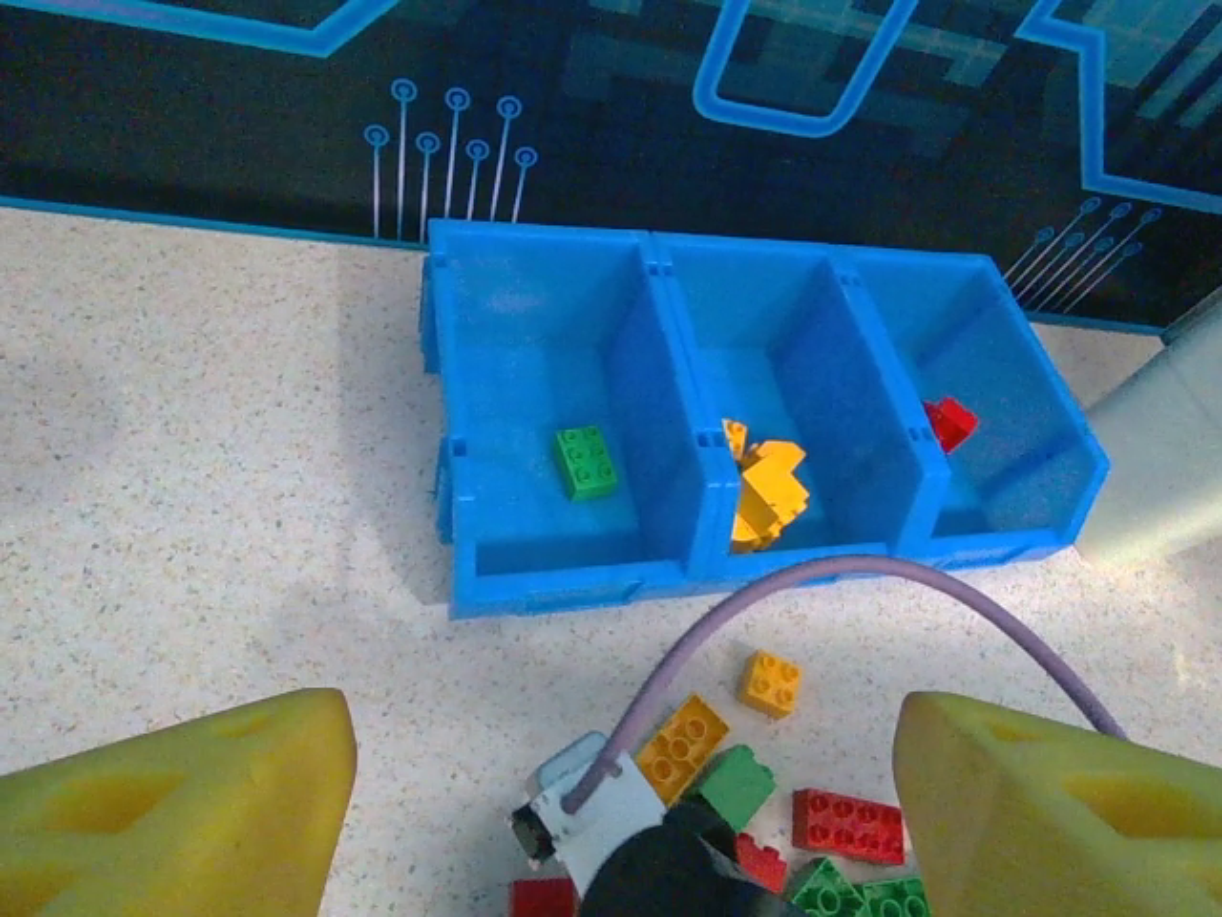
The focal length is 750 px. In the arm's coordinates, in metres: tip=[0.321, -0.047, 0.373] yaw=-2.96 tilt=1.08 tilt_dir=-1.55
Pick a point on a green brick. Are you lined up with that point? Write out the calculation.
Green brick: at (587, 461)
Spot straight below the gripper: (426, 888)
Error right in the picture ≈ 0.069 m
Error up in the picture ≈ 0.261 m
Picture right, in the arm's axes = (cos(yaw), sin(yaw)) = (cos(-2.96), sin(-2.96)) = (-0.984, -0.181)
Picture up, in the arm's axes = (-sin(yaw), cos(yaw)) = (0.181, -0.984)
Move = error right × picture right + error up × picture up = 0.069 × (-0.984, -0.181) + 0.261 × (0.181, -0.984) = (-0.021, -0.269) m
Target = tip + move = (0.321, -0.047) + (-0.021, -0.269) = (0.300, -0.316) m
Distance to move = √((-0.021)² + (-0.269)²) = 0.270 m
Lined up (within 0.02 m)? 0.270 ≥ 0.02, so no
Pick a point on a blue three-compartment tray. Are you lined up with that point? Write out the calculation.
Blue three-compartment tray: at (575, 575)
Spot straight below the gripper: (426, 888)
Error right in the picture ≈ 0.059 m
Error up in the picture ≈ 0.160 m
Picture right, in the arm's axes = (cos(yaw), sin(yaw)) = (cos(-2.96), sin(-2.96)) = (-0.984, -0.181)
Picture up, in the arm's axes = (-sin(yaw), cos(yaw)) = (0.181, -0.984)
Move = error right × picture right + error up × picture up = 0.059 × (-0.984, -0.181) + 0.160 × (0.181, -0.984) = (-0.029, -0.168) m
Target = tip + move = (0.321, -0.047) + (-0.029, -0.168) = (0.292, -0.215) m
Distance to move = √((-0.029)² + (-0.168)²) = 0.170 m
Lined up (within 0.02 m)? 0.170 ≥ 0.02, so no
